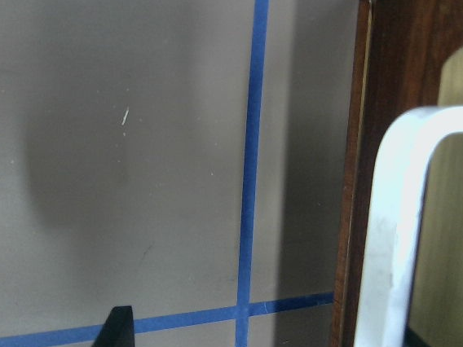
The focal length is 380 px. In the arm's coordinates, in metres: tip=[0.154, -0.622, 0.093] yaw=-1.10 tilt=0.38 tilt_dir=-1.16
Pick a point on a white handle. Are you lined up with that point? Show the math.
White handle: at (394, 241)
Where the gripper would land: (182, 246)
Error right in the image ≈ 0.039 m
Error up in the image ≈ 0.036 m
Image right, in the arm's axes = (cos(yaw), sin(yaw)) = (cos(-1.10), sin(-1.10)) = (0.454, -0.891)
Image up, in the arm's axes = (-sin(yaw), cos(yaw)) = (0.891, 0.454)
Move = error right · image right + error up · image up = 0.039 · (0.454, -0.891) + 0.036 · (0.891, 0.454) = (0.050, -0.018) m
New position = tip + move = (0.154, -0.622) + (0.050, -0.018) = (0.204, -0.640) m
Distance to move = √(0.050² + (-0.018)²) = 0.053 m
Lined up (within 0.02 m)? 0.053 ≥ 0.02, so no
